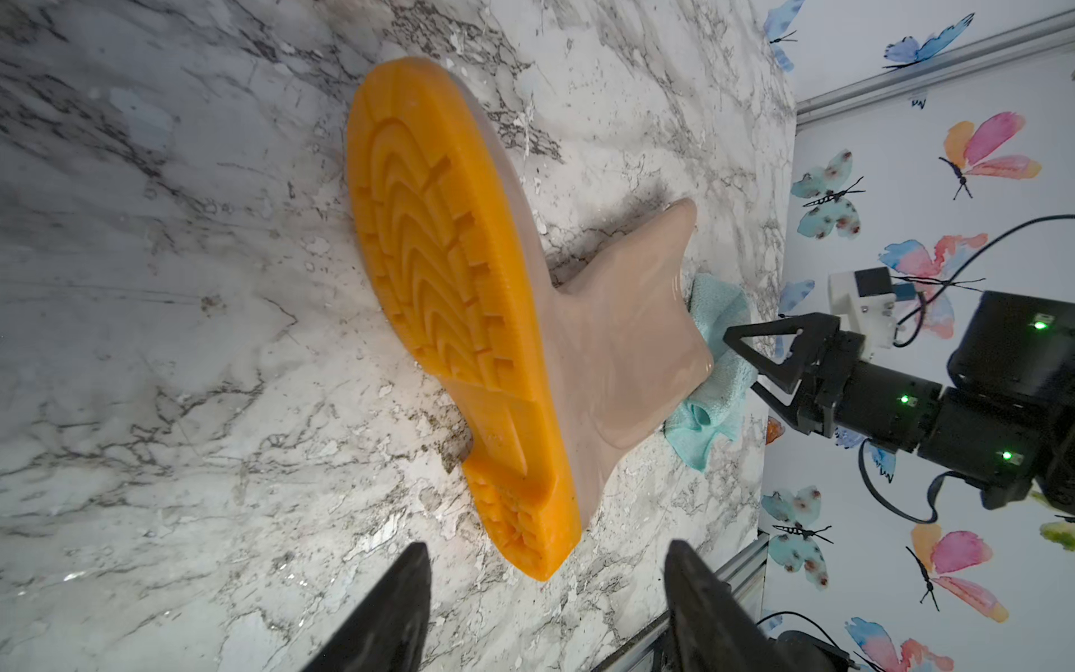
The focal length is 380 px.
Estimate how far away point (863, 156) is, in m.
0.651
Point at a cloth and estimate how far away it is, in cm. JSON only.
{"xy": [707, 416], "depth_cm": 39.6}
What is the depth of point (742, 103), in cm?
50.4
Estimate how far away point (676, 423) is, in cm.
39.5
